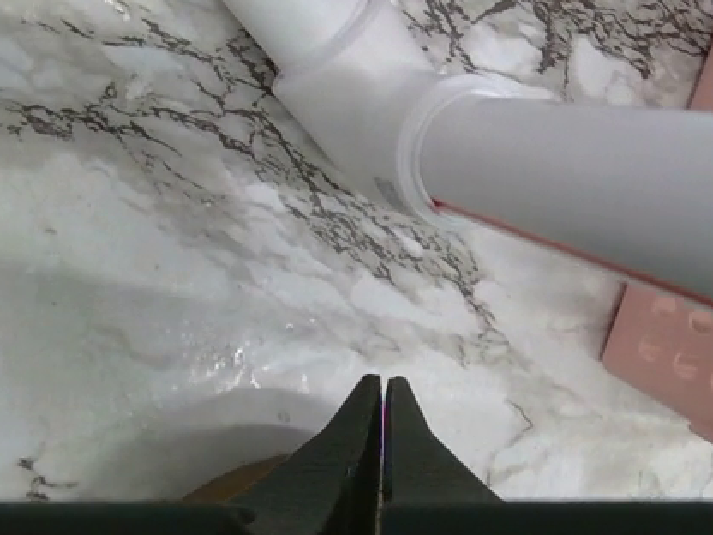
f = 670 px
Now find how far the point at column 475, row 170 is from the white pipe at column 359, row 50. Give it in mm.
roughly 44 mm
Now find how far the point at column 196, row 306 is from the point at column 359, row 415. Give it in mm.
roughly 77 mm
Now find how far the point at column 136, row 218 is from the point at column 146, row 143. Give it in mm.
roughly 18 mm
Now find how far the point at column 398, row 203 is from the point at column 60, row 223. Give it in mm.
roughly 79 mm
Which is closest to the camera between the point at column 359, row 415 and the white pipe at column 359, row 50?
The point at column 359, row 415 is closer.
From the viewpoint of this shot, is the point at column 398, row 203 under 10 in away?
Yes.
